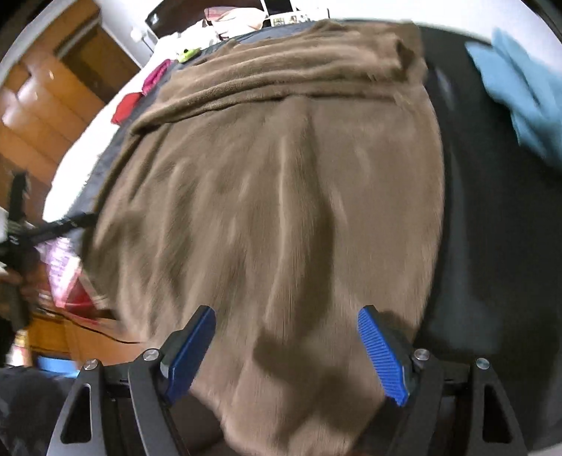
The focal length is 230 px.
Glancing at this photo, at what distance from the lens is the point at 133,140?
1.078ft

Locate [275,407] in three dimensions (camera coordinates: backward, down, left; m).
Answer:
(-0.112, 0.112, 0.004)

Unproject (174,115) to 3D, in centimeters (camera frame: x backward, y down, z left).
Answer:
(-29.4, -17.5, 16.2)

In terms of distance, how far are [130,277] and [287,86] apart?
0.268 metres

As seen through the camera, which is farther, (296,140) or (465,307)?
(296,140)

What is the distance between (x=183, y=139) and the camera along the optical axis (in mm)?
262

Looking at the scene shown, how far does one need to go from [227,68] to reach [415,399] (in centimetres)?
38.6

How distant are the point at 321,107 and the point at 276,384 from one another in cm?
24.0

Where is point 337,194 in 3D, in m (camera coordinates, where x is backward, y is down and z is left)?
(-0.165, -0.025, -0.041)

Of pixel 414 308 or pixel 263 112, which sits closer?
pixel 414 308

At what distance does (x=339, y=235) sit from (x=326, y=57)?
0.731 feet

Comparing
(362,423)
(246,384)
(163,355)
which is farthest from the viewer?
(246,384)

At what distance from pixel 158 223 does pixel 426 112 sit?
0.910 feet

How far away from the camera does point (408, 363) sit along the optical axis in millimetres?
62

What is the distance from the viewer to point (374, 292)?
13.1 centimetres

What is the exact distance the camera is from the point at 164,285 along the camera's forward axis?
0.594ft

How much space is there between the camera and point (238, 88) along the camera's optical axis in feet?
0.811

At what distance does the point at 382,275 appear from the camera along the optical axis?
133 mm

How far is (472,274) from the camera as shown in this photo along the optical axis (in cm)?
11.4

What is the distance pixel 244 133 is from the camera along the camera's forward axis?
0.219 meters

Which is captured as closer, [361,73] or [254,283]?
[254,283]

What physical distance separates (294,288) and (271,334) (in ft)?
0.110

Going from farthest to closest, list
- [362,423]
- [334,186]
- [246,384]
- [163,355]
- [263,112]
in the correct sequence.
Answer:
[263,112] > [334,186] > [246,384] > [362,423] > [163,355]
